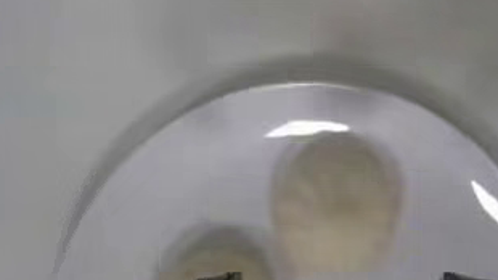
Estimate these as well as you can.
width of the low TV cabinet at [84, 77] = Not visible.
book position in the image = Can't see any book.
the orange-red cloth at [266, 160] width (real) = Not in view.
the baozi at [336, 200] width (real) = 8.4 cm.
